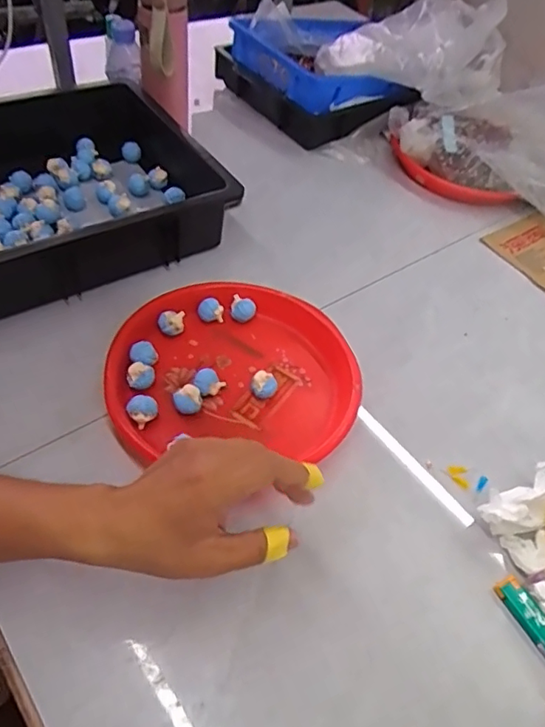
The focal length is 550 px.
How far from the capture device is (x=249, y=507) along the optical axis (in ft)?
1.558

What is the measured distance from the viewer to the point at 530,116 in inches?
32.95

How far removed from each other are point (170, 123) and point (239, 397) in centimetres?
40.9

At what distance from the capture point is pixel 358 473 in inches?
20.96

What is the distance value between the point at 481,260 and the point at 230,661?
60.8cm

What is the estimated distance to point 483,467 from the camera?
553 millimetres

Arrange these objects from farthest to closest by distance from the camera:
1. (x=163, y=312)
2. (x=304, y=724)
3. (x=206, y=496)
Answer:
(x=163, y=312) → (x=304, y=724) → (x=206, y=496)

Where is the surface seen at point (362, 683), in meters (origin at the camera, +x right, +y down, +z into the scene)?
(0.069, 0.247, 0.426)

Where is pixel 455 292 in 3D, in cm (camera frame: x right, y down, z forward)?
(24.0, -9.3, 72.3)

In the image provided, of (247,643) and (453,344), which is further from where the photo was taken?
(453,344)

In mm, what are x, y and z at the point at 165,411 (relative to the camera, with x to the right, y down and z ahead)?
(-107, 48, 548)

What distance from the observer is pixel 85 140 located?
2.507 feet

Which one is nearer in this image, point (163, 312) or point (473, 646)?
point (473, 646)

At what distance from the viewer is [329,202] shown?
780mm

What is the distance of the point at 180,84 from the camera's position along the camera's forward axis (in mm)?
762

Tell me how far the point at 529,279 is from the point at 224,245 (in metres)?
0.421

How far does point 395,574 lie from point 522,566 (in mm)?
113

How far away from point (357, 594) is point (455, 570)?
3.80 inches

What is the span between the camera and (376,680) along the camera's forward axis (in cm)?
42.9

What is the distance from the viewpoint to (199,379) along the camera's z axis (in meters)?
0.553

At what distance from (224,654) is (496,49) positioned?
103.7 cm

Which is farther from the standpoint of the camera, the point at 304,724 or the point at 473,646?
the point at 473,646

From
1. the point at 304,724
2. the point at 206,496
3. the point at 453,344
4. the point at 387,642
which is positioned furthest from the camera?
the point at 453,344
